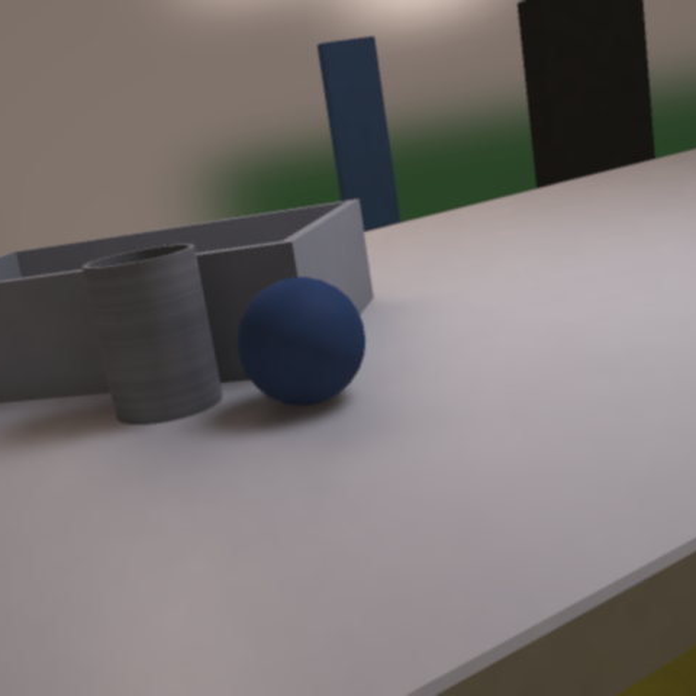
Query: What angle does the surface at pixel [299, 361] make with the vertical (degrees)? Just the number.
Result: 4
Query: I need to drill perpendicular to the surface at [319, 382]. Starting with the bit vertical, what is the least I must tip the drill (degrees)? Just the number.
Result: 62
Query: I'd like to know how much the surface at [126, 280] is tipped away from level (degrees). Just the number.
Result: 90
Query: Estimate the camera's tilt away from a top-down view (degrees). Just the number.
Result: 76
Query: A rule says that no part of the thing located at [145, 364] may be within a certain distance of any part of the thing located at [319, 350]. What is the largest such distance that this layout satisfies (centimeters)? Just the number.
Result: 2
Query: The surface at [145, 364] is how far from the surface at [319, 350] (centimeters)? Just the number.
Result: 9
